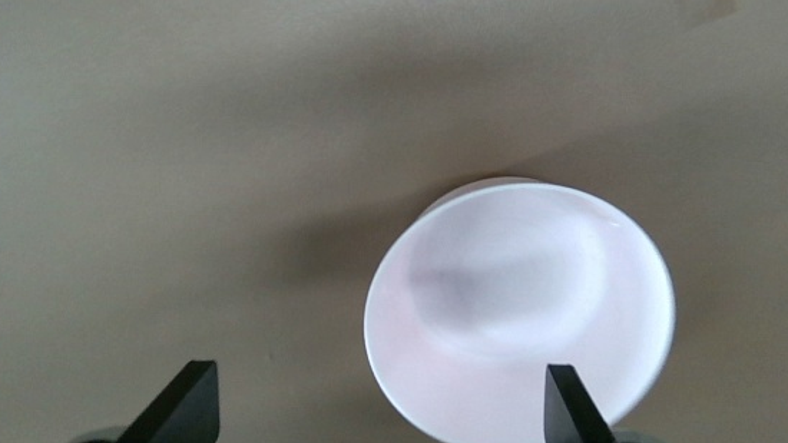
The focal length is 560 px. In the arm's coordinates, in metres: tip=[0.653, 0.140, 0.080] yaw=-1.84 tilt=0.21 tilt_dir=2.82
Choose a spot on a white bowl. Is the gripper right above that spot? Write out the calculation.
White bowl: pixel (520, 274)
Going straight down, the gripper lands at: (396, 251)
Offset right in the picture ≈ 0.055 m
Offset up in the picture ≈ -0.015 m
Picture right, in the arm's axes = (cos(yaw), sin(yaw)) = (cos(-1.84), sin(-1.84)) = (-0.266, -0.964)
Picture up, in the arm's axes = (-sin(yaw), cos(yaw)) = (0.964, -0.266)
Move = offset right × picture right + offset up × picture up = 0.055 × (-0.266, -0.964) + (-0.015) × (0.964, -0.266) = (-0.029, -0.049) m
Goal = tip + move = (0.653, 0.140) + (-0.029, -0.049) = (0.624, 0.091) m
Distance to move = √((-0.029)² + (-0.049)²) = 0.057 m
Lined up (within 0.02 m)? 0.057 ≥ 0.02, so no
